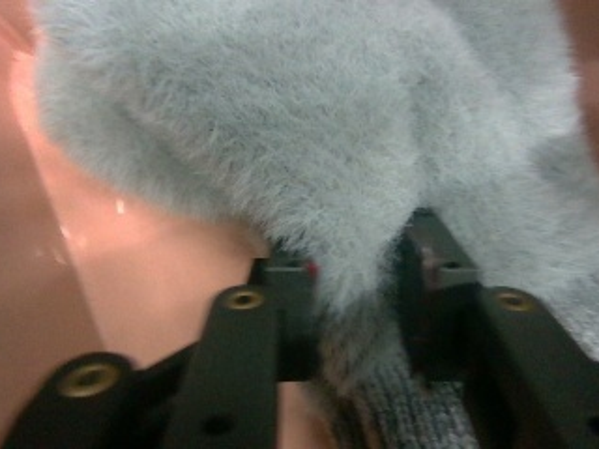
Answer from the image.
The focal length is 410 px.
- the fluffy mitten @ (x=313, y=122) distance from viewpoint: 8.2 cm
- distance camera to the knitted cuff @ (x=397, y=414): 8.4 cm
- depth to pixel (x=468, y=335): 6.7 cm
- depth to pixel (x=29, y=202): 13.7 cm
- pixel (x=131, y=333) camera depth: 13.4 cm
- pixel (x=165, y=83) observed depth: 7.9 cm
